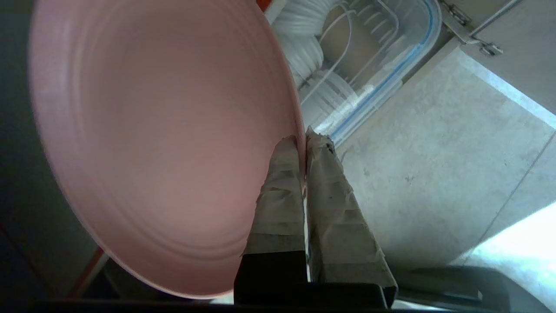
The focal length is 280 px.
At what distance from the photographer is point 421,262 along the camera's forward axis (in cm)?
64.7

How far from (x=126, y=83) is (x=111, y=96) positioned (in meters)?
0.014

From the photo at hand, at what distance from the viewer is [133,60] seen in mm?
178

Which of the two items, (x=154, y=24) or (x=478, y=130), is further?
(x=478, y=130)

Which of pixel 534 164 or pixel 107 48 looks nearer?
pixel 107 48

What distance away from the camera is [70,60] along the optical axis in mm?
169

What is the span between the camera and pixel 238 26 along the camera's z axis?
14.5 centimetres

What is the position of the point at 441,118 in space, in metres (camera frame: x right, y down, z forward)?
(0.330, -0.081, 0.565)

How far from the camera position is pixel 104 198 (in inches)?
7.47

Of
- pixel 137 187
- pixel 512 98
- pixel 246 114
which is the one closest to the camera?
pixel 246 114

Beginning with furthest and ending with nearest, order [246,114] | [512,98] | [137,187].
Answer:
[512,98], [137,187], [246,114]

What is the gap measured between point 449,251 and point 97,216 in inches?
26.84

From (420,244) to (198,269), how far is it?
611 mm

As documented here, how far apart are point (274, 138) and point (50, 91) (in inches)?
5.57

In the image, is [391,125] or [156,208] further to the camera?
[391,125]

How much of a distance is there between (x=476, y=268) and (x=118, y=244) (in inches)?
27.63

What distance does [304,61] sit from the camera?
1.183ft

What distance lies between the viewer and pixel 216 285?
0.160 m

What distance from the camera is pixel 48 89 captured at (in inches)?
6.59

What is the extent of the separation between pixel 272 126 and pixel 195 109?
0.186 ft

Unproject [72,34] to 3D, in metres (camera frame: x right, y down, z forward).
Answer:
(-0.123, -0.073, 0.163)

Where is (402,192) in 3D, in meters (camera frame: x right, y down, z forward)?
(0.279, 0.079, 0.630)

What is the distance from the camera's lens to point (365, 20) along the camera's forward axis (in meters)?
0.339
